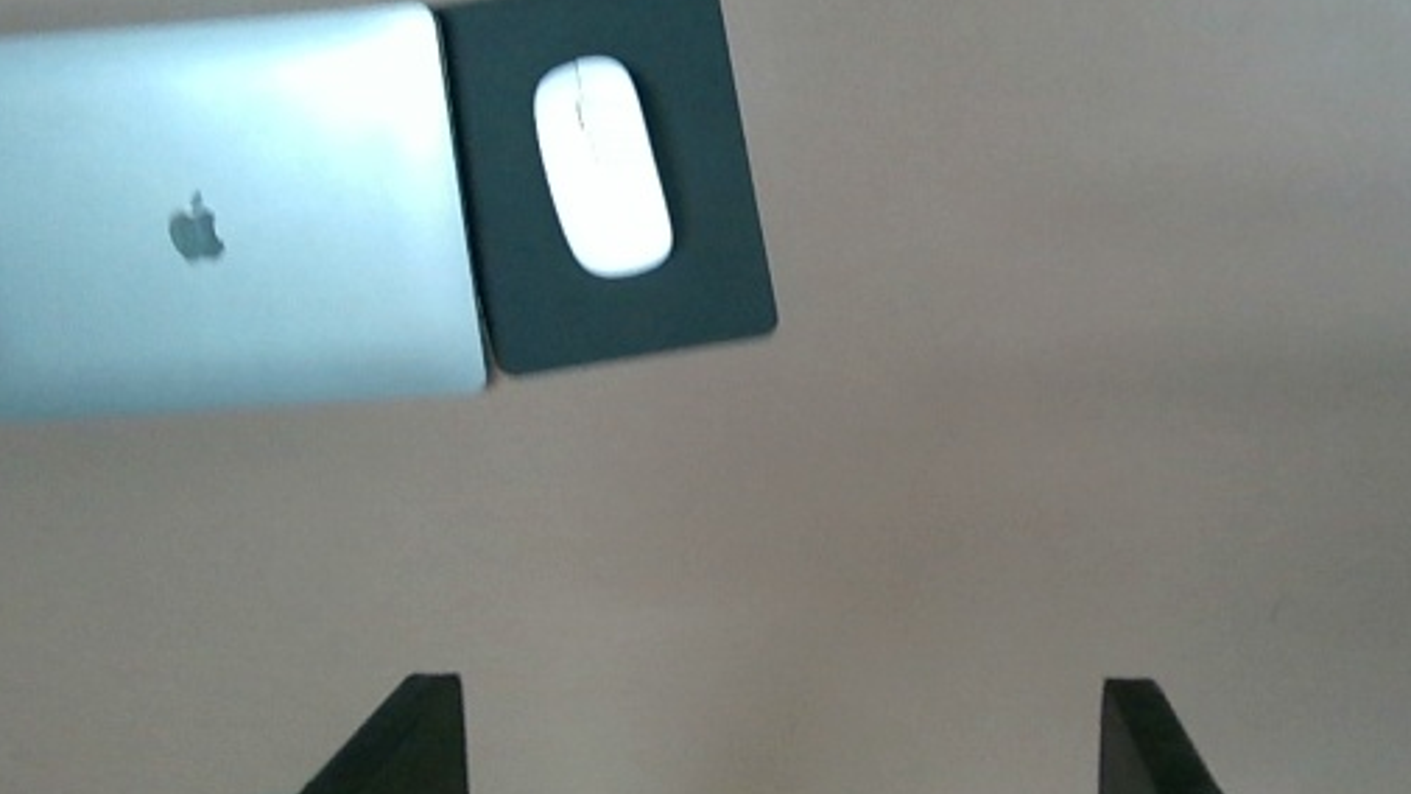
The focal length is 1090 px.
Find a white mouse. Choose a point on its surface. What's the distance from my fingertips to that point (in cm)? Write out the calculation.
Where the fingertips would meet: at (781, 734), depth: about 16.4 cm
White mouse: at (596, 146), depth: about 57.6 cm
Ahead = object depth - fingertip depth = 57.6 - 16.4 = 41.2 cm
Right of the fingertips: about -12.5 cm
Down from the fingertips: about -15.7 cm
Total distance = sqrt(ahead^2 + right^2 + down^2) = sqrt(41.2^2 + (-12.5)^2 + (-15.7)^2) = 45.8 cm
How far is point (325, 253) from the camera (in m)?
0.596
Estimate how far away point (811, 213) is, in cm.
59.8
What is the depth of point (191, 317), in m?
0.604
